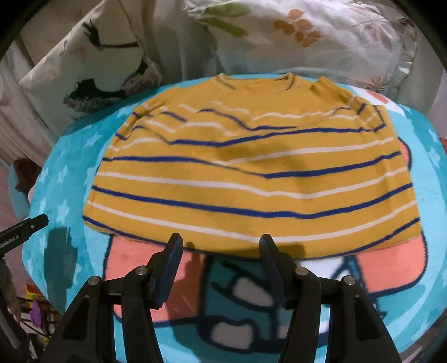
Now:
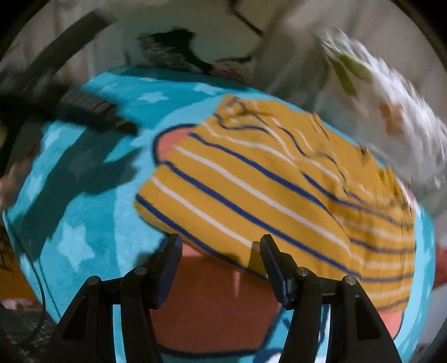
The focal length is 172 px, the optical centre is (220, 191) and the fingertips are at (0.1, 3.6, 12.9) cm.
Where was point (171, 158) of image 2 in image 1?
[94, 182]
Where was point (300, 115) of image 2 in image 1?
[198, 86]
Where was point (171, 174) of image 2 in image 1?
[95, 193]
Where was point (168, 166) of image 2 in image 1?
[93, 189]
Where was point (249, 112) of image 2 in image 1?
[141, 115]
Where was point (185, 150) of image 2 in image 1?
[100, 172]
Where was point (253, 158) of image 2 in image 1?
[132, 154]
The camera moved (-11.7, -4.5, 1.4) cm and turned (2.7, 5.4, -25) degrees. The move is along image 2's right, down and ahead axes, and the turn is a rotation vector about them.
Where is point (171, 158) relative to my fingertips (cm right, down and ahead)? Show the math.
Same point in image 1: (94, 182)
Lens distortion: too large to triangulate
Depth ≈ 15.6 cm
Right of the camera ≈ -4.6 cm
Down from the camera ≈ -3.2 cm
From the fingertips = (right, down, depth) - fingertips = (-4.6, -3.2, 15.6) - (0.1, 3.6, 12.9) = (-4.7, -6.8, 2.7) cm
If I closed now, would that point be between the fingertips? no
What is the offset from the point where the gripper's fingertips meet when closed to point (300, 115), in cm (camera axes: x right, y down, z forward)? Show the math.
Same point in image 1: (198, 86)
Lens distortion: too large to triangulate
Depth ≈ 25.3 cm
Right of the camera ≈ 13.7 cm
Down from the camera ≈ -13.1 cm
From the fingertips = (right, down, depth) - fingertips = (13.7, -13.1, 25.3) - (0.1, 3.6, 12.9) = (13.6, -16.7, 12.4) cm
If I closed now, would that point be between the fingertips? no
